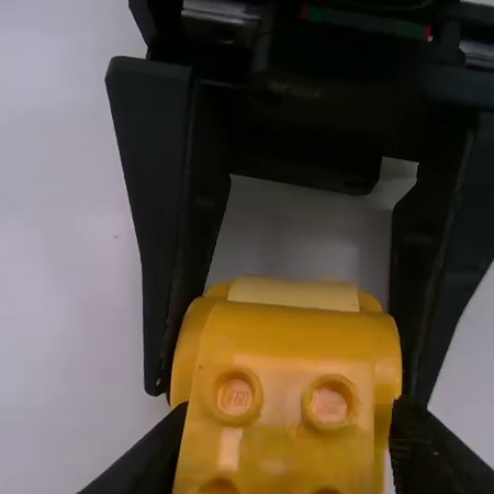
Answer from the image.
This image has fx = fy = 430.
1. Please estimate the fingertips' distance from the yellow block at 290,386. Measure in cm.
approx 1.7 cm
